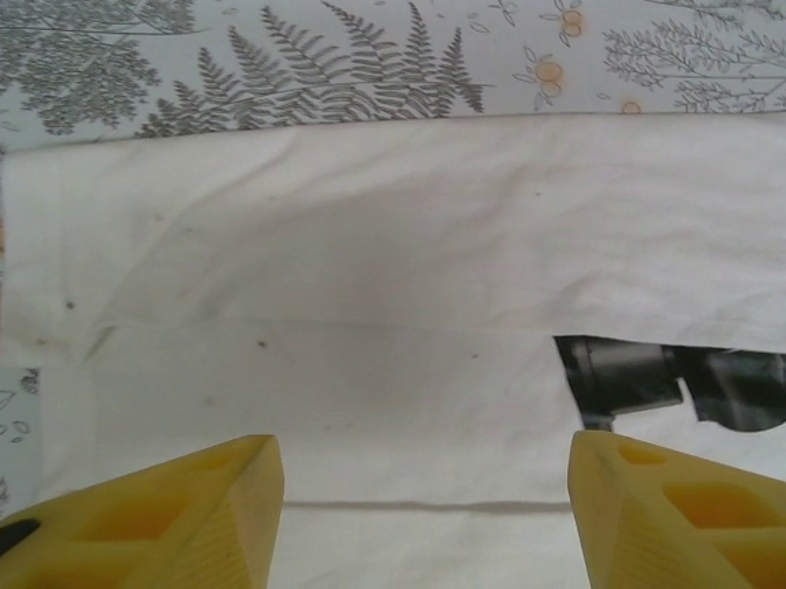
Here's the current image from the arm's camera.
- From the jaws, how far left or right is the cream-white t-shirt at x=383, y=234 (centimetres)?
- Something like 1.6 cm to the left.
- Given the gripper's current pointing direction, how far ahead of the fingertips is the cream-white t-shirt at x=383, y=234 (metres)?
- 0.138 m forward.
